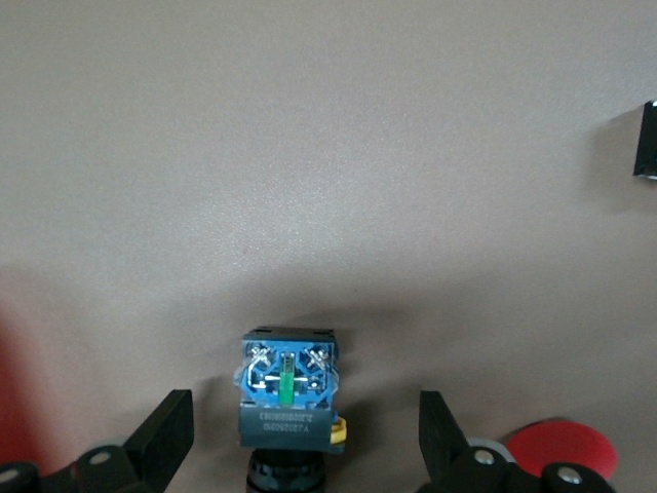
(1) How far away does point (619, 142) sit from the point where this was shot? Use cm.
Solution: 16.7 centimeters
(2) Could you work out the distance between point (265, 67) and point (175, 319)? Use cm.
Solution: 11.2 centimeters
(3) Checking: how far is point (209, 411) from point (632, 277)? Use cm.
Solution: 18.6 centimeters
